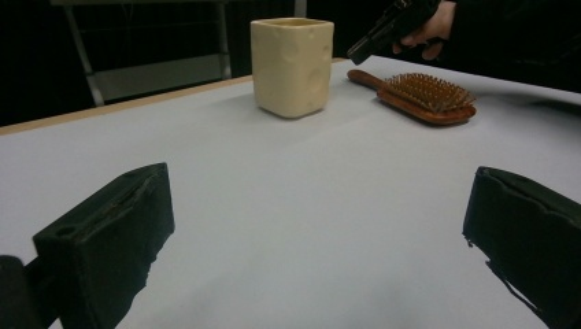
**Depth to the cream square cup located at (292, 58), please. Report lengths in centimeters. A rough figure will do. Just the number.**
34

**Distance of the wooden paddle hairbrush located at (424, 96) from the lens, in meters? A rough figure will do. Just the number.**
0.38

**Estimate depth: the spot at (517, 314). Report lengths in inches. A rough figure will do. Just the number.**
6

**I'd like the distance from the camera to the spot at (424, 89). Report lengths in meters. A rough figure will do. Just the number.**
0.40

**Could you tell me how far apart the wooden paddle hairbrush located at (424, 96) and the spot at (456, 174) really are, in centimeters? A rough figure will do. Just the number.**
15

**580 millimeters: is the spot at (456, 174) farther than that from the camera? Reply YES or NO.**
NO

